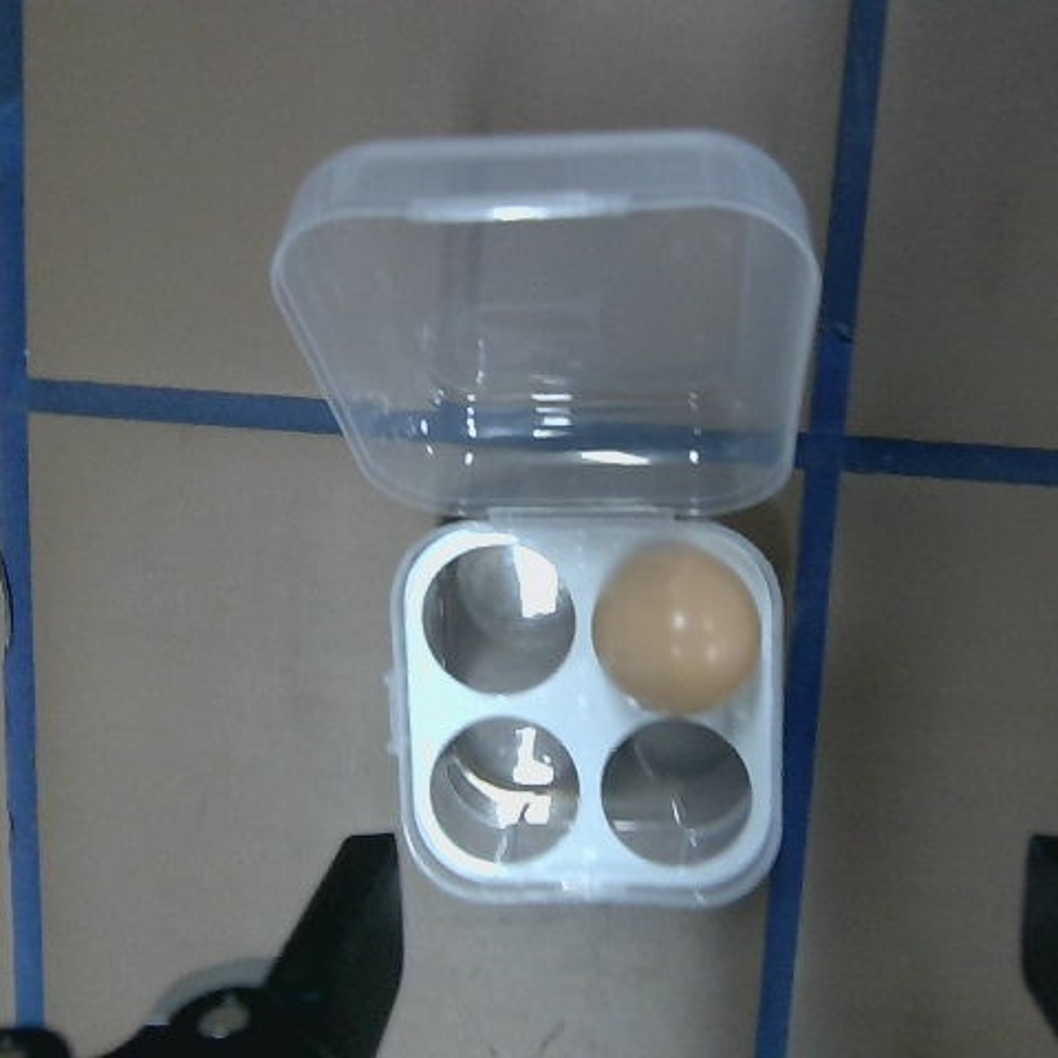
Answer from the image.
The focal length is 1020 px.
From the image, the width of the egg tray is estimated at 10.2 centimeters.
The true width of the brown egg is 4.0 centimeters.
Comparing the brown egg with the egg tray, the nearer to the camera is the brown egg.
The distance separating the brown egg at (675, 616) and the egg tray at (547, 787) is roughly 8.3 centimeters.
